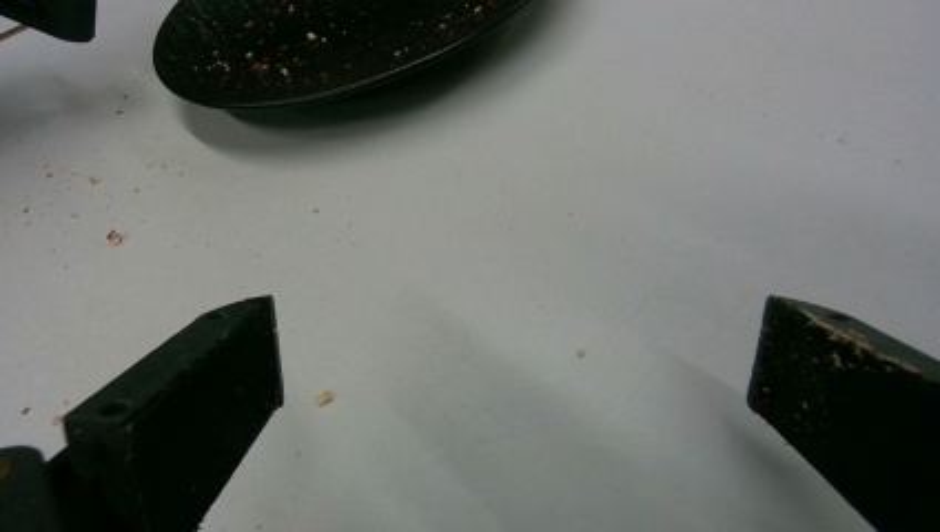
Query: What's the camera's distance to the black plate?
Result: Relative to the camera, the black plate sits at a depth of 233 millimeters.
